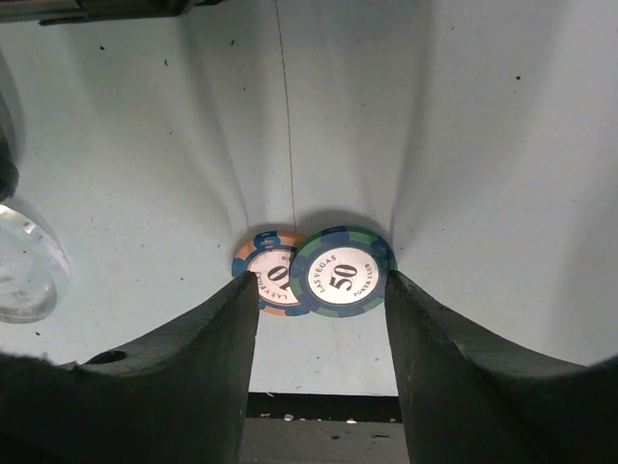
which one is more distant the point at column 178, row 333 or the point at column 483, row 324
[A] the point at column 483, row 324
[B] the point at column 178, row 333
[A] the point at column 483, row 324
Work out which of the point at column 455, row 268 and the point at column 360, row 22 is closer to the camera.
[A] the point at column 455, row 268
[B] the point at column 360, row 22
[B] the point at column 360, row 22
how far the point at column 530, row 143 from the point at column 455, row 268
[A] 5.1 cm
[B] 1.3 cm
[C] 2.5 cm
[A] 5.1 cm
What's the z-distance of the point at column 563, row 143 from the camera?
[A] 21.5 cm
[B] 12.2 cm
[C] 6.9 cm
[B] 12.2 cm
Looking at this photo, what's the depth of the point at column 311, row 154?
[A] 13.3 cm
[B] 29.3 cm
[A] 13.3 cm
